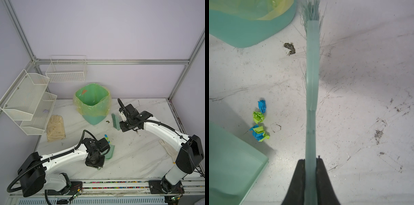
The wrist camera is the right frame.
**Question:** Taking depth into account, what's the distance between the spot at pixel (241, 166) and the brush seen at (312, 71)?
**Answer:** 24.2 centimeters

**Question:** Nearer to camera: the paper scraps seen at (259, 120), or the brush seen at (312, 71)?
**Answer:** The brush

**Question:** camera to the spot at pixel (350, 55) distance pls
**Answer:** 24.4 centimeters

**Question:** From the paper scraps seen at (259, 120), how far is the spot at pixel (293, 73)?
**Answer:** 12.4 centimeters

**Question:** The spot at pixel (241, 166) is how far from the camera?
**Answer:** 22.7 centimeters

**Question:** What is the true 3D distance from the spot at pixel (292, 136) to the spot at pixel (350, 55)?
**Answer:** 20.5 centimeters

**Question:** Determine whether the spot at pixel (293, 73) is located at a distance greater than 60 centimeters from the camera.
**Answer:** No

